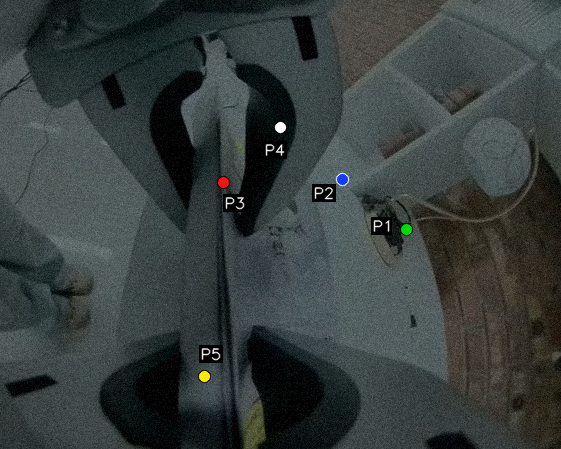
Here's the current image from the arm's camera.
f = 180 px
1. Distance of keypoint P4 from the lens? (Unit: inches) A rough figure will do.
Roughly 3 inches.
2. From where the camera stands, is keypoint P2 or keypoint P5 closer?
Keypoint P5.
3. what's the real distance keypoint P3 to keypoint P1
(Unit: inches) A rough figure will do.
Roughly 22 inches.
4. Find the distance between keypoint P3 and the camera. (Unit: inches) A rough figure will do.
Roughly 3 inches.
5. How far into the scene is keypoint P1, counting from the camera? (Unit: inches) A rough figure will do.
Roughly 19 inches.
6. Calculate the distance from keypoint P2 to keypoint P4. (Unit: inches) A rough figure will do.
Roughly 15 inches.
